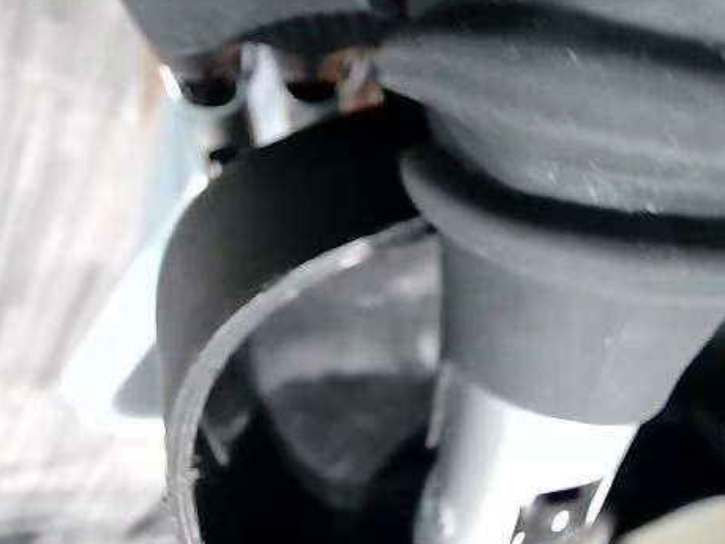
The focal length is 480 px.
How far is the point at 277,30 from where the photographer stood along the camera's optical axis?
0.088 m

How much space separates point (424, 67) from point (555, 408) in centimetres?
5.4

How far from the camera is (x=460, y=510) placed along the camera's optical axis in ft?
0.326

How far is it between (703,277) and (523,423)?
0.112 feet

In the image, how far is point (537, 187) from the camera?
6.3 centimetres

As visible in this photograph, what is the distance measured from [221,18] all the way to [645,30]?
6.7 cm

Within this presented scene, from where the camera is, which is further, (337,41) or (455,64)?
(337,41)

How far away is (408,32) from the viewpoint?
0.199ft

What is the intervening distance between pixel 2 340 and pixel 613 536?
125.3 cm

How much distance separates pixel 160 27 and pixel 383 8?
47 mm

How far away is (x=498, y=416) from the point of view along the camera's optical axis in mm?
81

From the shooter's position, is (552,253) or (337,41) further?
(337,41)

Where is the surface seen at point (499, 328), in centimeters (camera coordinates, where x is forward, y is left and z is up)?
(7.4, -2.1, -0.9)

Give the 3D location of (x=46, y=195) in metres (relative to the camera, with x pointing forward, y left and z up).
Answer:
(0.788, 0.533, 0.128)

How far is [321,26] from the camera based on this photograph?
0.280 ft

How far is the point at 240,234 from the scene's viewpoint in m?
0.097

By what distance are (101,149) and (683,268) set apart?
2.776ft

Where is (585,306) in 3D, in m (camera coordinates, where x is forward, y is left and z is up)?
(0.066, -0.030, -0.005)

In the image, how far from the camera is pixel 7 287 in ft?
3.007

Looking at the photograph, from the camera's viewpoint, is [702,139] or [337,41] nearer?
[702,139]

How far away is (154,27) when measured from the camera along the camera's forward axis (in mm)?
93
